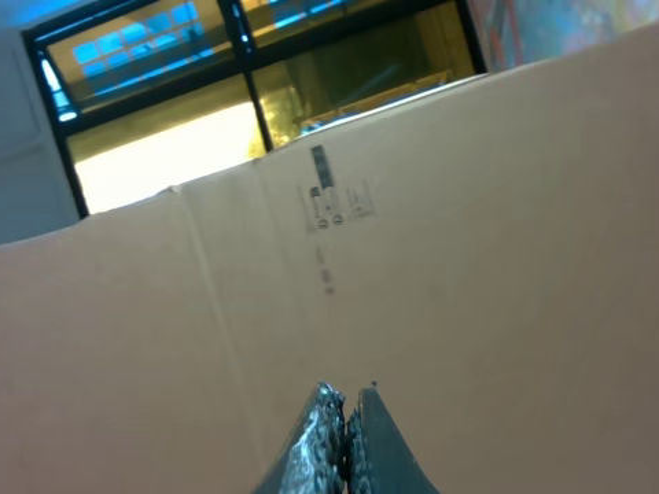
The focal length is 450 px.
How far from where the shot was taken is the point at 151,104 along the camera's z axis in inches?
131.37

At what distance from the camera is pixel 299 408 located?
2.366 ft

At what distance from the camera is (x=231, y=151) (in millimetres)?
3246

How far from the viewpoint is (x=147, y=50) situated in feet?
10.83

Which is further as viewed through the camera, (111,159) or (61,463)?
(111,159)

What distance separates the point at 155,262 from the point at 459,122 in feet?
1.79

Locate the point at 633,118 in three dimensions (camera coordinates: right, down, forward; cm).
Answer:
(41.7, -17.6, 58.2)

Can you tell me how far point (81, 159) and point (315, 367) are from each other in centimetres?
343.3

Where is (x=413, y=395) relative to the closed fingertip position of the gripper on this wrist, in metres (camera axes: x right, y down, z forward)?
(0.126, 0.195, 0.586)

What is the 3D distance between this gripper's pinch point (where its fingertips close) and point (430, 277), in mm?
589

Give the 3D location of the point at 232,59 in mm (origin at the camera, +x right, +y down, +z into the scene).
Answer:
(-681, -1329, 3181)

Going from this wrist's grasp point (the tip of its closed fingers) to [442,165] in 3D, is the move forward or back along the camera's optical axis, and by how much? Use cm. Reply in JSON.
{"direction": "forward", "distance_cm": 55.6}

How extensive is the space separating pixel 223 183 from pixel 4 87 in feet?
11.59

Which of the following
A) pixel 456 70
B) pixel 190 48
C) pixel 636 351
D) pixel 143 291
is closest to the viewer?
pixel 636 351

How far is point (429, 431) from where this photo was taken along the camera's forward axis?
2.225 ft

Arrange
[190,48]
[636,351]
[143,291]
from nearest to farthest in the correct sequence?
1. [636,351]
2. [143,291]
3. [190,48]

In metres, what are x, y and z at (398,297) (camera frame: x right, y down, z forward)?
(0.107, 0.077, 0.678)

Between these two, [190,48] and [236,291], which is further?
[190,48]

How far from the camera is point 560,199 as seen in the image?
0.61 metres

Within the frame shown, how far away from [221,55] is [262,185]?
9.358 feet

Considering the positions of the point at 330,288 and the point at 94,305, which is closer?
the point at 330,288

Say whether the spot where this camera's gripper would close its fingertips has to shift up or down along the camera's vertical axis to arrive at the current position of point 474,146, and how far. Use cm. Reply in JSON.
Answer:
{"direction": "up", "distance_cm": 18.2}

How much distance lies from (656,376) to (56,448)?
3.265ft

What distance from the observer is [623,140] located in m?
0.59

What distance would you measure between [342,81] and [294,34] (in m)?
0.47

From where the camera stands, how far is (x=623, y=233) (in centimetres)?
59.8

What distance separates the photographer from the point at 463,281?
0.65 meters
